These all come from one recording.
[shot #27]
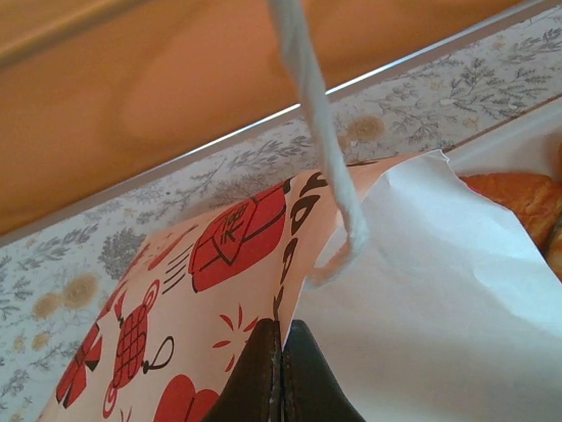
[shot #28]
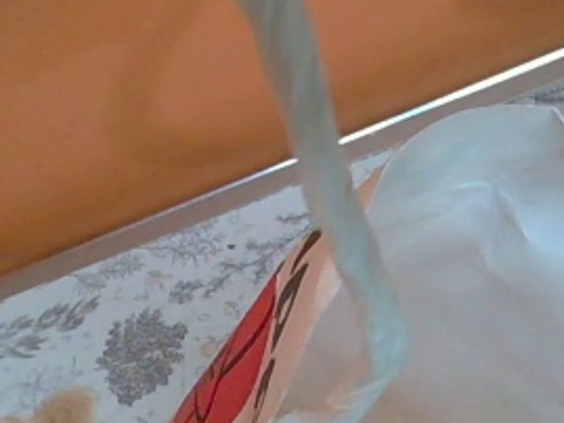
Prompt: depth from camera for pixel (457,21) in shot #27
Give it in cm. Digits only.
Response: 51.0

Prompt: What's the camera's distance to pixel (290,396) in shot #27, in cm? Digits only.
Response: 6.2

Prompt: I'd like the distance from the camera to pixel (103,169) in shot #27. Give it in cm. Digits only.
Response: 50.5

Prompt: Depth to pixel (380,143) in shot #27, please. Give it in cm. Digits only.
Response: 43.1

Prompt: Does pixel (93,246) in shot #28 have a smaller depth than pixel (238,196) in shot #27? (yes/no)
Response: no

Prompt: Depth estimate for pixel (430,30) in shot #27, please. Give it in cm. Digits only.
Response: 50.8

